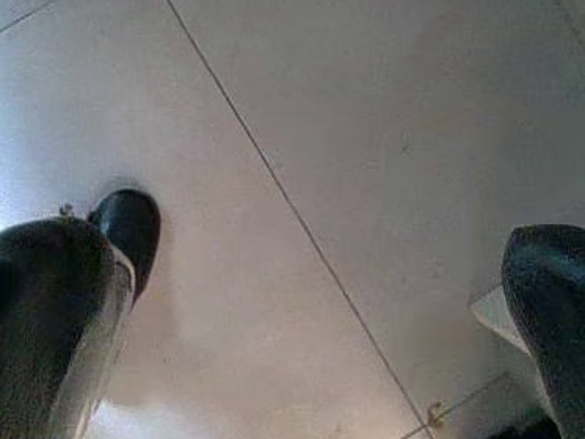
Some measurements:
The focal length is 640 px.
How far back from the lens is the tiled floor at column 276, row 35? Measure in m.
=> 0.628 meters
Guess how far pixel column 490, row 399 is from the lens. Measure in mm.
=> 708 millimeters
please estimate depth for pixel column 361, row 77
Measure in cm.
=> 64.2 centimeters
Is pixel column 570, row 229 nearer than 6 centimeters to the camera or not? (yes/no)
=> No
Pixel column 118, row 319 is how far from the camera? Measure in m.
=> 0.106 meters
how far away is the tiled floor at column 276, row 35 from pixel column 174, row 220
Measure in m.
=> 0.214 meters
